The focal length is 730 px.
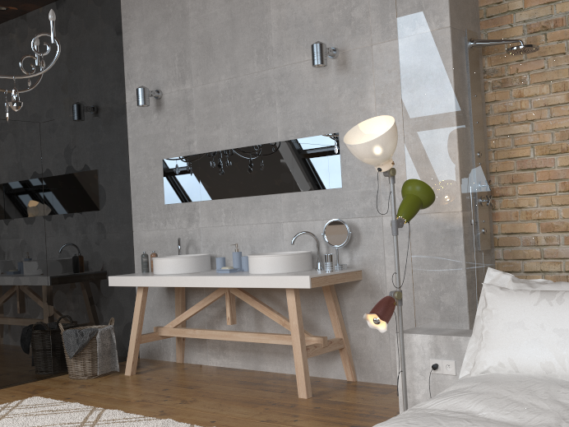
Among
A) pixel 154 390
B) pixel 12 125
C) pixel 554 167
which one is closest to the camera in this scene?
pixel 554 167

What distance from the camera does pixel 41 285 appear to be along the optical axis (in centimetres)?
577

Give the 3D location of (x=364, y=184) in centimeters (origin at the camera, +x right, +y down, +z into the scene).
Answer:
(54, -19, 484)

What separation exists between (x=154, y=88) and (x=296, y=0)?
5.34 ft

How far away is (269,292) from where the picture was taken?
5.42 metres

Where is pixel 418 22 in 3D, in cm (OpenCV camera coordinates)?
(71, -101, 383)

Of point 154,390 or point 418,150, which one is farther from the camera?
point 154,390

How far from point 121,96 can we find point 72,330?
6.84 ft

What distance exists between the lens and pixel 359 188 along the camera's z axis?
4.87m

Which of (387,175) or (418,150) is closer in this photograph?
(387,175)

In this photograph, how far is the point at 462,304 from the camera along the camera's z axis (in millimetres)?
3704

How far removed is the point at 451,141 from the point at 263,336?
2.10 meters

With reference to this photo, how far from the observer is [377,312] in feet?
11.2

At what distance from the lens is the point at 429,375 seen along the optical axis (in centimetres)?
361

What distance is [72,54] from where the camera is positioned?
240 inches

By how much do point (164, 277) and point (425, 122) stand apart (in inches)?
94.0

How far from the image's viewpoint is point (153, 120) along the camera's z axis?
20.5ft

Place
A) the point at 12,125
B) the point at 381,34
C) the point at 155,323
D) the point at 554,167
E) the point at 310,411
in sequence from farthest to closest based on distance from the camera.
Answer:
the point at 155,323 > the point at 12,125 > the point at 381,34 > the point at 310,411 > the point at 554,167

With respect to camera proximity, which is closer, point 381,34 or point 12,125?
point 381,34

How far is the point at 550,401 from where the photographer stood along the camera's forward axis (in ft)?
8.17

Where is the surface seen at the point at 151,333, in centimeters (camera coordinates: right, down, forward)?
(-104, 94, 578)

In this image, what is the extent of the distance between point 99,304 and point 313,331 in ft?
6.59

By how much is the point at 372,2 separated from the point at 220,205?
1963 mm
